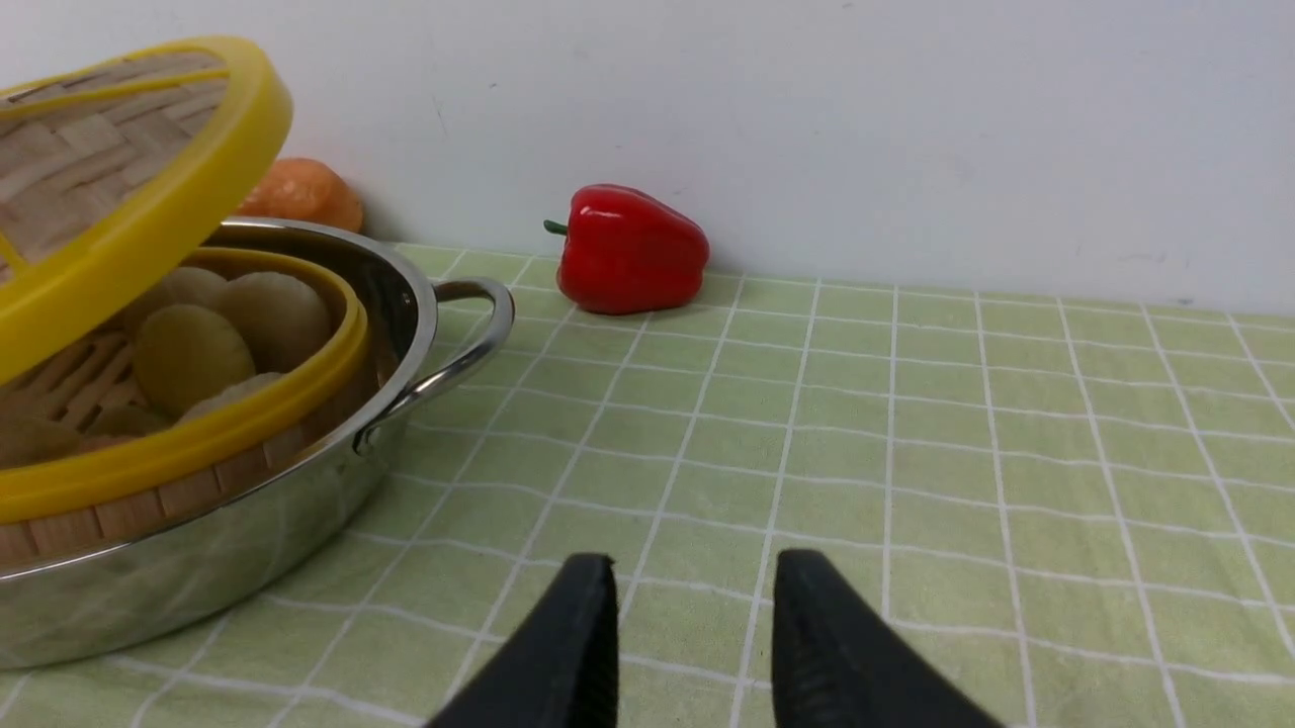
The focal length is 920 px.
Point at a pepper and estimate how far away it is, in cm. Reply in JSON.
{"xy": [635, 251], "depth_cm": 52.9}
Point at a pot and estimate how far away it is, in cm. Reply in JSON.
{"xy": [105, 598], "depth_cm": 30.1}
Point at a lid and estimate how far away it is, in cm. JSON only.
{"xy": [142, 138], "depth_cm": 29.1}
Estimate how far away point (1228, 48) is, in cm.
47.6
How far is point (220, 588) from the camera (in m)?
0.33
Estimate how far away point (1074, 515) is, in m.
0.40
